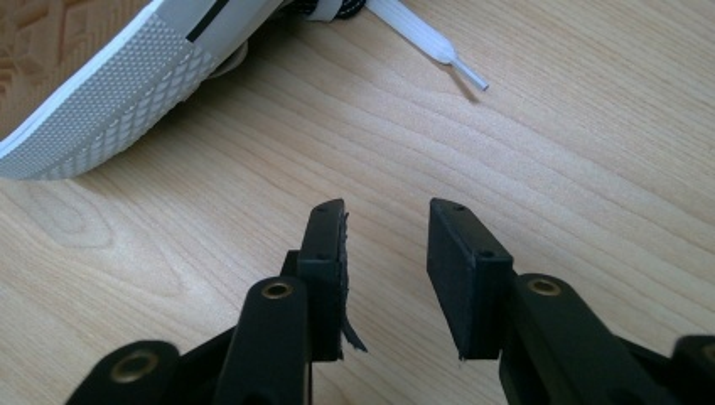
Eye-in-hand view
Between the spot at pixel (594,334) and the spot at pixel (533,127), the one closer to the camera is the spot at pixel (594,334).
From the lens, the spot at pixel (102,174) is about 16 cm away.
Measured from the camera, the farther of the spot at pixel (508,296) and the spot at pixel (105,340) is the spot at pixel (105,340).
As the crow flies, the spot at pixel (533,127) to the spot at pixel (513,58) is 3 cm.
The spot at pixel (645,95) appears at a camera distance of 15 cm.
